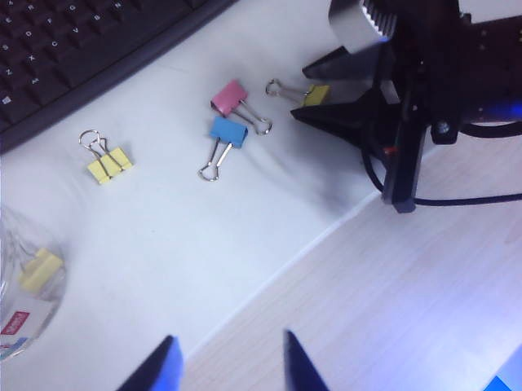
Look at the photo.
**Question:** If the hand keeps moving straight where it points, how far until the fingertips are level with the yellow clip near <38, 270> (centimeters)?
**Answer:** 10.7 centimeters.

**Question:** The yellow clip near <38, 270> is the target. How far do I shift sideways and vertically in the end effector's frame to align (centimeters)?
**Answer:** Move the gripper 12.8 centimeters to the left and 6.7 centimeters down.

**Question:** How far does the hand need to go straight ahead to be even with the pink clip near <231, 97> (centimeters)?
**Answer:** Close to 22.3 centimeters.

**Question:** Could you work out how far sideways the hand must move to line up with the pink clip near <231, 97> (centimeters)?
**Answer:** It comes to 2.1 centimeters to the left.

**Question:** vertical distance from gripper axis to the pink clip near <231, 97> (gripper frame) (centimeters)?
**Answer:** Offset is 0.8 centimeters up.

